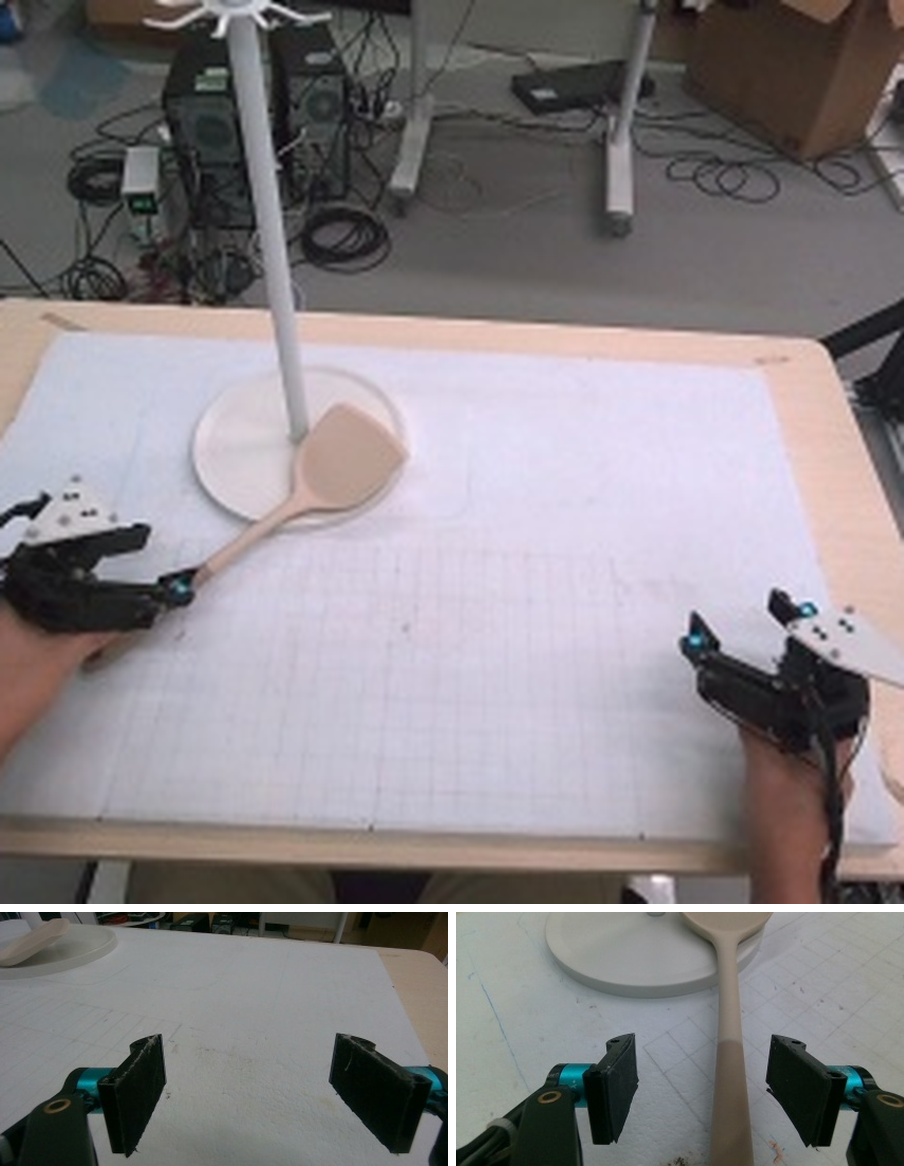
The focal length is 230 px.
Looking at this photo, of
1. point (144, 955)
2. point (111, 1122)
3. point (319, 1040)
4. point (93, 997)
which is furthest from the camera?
point (144, 955)

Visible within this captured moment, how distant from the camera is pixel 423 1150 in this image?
0.12 meters

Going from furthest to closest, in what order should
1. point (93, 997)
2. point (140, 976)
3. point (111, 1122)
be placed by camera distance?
1. point (140, 976)
2. point (93, 997)
3. point (111, 1122)

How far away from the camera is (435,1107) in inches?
2.53

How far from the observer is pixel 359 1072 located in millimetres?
81

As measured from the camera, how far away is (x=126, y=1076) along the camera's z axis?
68mm

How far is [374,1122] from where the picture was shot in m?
0.07

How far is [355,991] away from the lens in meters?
0.25

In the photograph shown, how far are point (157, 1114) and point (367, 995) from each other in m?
0.24

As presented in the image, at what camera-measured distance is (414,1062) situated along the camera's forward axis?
169 millimetres

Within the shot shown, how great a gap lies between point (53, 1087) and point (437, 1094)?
203 millimetres

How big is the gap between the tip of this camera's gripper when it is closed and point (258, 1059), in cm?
6.5

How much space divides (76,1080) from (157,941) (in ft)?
1.24

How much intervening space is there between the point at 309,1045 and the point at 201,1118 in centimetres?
10.3

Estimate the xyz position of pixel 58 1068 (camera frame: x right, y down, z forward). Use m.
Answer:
(-0.124, 0.022, 0.172)

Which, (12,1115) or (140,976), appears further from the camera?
(140,976)

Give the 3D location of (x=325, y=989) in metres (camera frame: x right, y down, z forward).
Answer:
(0.112, -0.054, 0.254)

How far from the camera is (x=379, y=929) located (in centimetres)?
182.6

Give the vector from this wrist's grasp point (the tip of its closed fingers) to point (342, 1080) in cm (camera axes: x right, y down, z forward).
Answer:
(3.9, 1.0, -2.1)

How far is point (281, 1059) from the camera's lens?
173mm

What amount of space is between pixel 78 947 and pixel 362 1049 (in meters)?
0.41

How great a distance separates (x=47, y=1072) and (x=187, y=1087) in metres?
0.11

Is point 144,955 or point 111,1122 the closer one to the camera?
point 111,1122

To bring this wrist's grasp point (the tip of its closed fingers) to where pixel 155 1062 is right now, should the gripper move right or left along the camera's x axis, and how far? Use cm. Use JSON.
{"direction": "left", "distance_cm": 3.6}

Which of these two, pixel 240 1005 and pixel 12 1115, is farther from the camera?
pixel 240 1005

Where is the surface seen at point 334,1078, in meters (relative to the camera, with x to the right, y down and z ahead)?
(0.047, 0.017, 0.097)

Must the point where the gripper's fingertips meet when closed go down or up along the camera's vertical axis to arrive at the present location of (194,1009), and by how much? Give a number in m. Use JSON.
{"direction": "up", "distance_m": 0.036}
